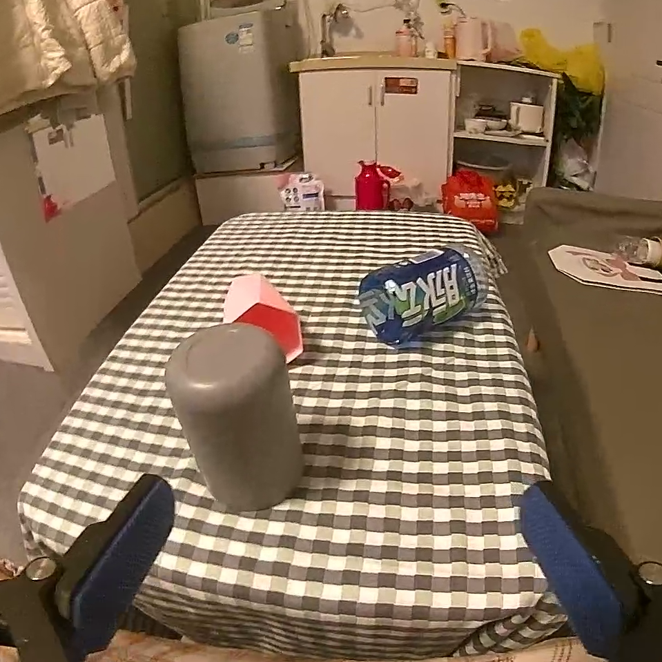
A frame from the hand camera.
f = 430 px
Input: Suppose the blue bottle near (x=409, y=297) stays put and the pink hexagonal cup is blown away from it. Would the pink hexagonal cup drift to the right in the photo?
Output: no
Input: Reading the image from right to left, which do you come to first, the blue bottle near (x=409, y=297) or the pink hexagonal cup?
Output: the blue bottle
